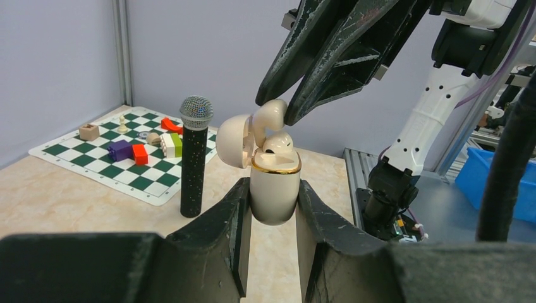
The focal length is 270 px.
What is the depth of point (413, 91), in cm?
76.4
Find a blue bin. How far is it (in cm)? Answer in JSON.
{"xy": [471, 178], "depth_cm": 74.2}
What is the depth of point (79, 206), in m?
0.484
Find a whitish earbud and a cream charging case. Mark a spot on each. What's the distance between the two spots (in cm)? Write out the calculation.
Whitish earbud: pixel (268, 116), depth ≈ 12.0 cm
Cream charging case: pixel (276, 167), depth ≈ 11.4 cm
Gap across the image ≈ 2.2 cm
Depth gap = 12.0 - 11.4 = 0.6 cm
Total distance = √(gap across the image² + depth gap²) = √(2.2² + 0.6²) = 2.3 cm
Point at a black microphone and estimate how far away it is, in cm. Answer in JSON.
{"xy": [196, 107], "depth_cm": 40.8}
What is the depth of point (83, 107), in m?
0.723
